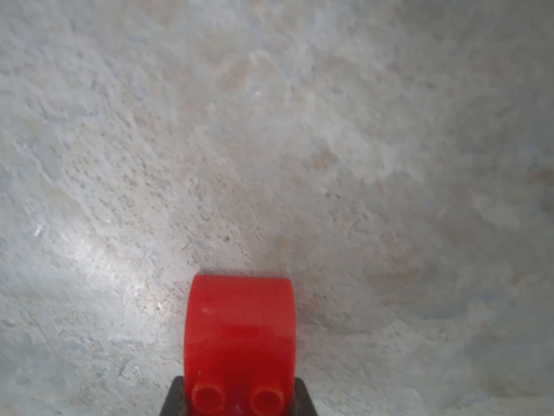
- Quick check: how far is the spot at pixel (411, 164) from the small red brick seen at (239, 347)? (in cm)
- 6.9 cm
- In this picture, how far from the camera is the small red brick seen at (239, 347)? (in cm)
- 7.2 cm
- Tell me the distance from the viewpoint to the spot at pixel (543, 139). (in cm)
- 9.2 cm
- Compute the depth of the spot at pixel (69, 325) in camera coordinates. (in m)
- 0.086 m
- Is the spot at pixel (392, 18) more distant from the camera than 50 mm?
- Yep
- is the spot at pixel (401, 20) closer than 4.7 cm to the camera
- Nope
